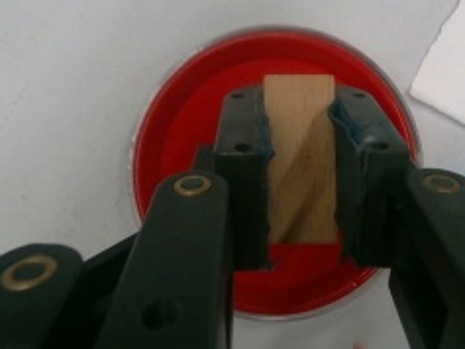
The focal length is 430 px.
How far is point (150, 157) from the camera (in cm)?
11.6
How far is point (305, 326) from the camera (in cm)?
12.4
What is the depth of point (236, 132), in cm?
8.6
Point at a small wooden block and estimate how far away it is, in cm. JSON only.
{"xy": [303, 122], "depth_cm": 9.7}
